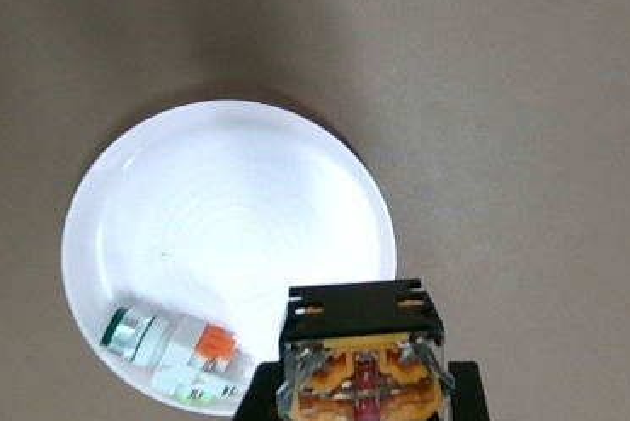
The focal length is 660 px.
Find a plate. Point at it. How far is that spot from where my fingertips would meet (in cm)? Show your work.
Where the fingertips would meet: at (367, 396), depth: about 16.4 cm
Plate: at (227, 203), depth: about 37.9 cm
Ahead = object depth - fingertip depth = 37.9 - 16.4 = 21.5 cm
Right of the fingertips: about -9.5 cm
Down from the fingertips: about -3.2 cm
Straight-line distance = sqrt(ahead^2 + right^2 + down^2) = sqrt(21.5^2 + (-9.5)^2 + (-3.2)^2) = 23.7 cm
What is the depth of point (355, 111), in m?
0.382
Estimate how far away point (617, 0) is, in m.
0.388
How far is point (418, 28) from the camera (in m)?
0.378
